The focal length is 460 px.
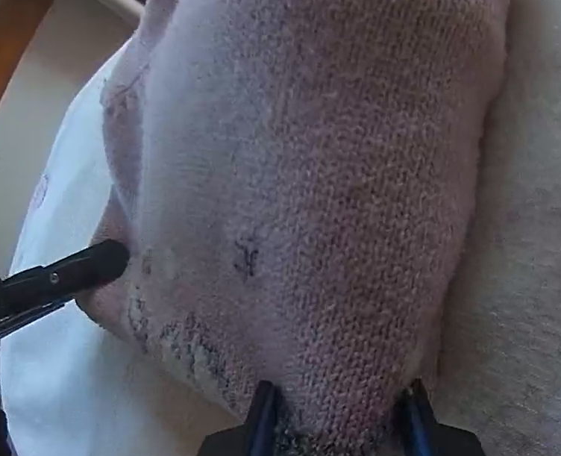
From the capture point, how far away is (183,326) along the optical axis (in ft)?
0.483

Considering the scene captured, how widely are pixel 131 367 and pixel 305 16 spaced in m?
0.203

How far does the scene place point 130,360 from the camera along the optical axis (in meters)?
0.237

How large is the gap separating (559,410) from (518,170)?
2.80 inches

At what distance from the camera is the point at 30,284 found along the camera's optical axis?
201 mm

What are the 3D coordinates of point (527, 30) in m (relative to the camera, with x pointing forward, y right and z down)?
(0.138, 0.087, -0.075)

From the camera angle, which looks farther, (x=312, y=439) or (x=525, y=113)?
(x=525, y=113)

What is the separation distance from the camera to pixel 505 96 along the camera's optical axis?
13.6cm

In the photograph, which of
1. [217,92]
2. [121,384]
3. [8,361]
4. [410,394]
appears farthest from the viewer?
[8,361]

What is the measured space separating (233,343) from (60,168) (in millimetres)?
510

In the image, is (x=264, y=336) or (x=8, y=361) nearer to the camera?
(x=264, y=336)

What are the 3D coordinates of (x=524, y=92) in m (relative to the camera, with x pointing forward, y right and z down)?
(0.131, 0.079, -0.047)

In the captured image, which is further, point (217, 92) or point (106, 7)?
point (106, 7)

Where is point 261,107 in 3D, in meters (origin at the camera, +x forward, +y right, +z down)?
(0.110, -0.005, -0.029)

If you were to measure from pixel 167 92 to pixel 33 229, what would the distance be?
0.481m

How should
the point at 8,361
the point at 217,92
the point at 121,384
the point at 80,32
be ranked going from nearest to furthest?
the point at 217,92
the point at 121,384
the point at 8,361
the point at 80,32

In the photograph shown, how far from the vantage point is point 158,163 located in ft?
0.486

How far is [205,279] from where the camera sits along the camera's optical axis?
13.3cm

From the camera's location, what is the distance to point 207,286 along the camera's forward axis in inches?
5.24

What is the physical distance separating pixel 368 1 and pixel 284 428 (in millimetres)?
104

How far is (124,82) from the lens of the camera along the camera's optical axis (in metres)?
0.197

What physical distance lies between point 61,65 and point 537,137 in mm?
1191

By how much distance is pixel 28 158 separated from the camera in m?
1.042
